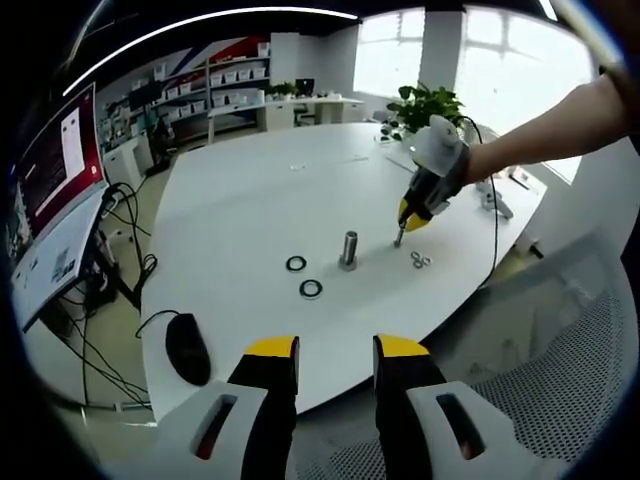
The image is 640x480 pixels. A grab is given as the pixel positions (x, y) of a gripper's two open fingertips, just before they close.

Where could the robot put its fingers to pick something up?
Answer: [[337, 247], [361, 250]]

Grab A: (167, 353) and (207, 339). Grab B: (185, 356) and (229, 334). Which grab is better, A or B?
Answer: A

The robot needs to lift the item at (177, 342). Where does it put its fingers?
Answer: [[168, 359], [208, 338]]

